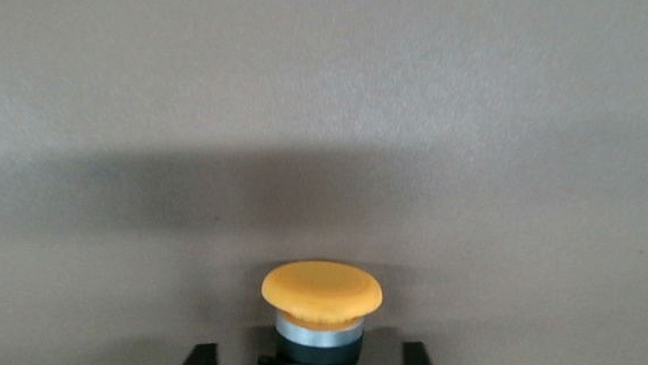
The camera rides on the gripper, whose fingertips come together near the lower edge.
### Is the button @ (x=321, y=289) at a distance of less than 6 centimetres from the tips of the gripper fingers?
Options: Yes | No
Yes

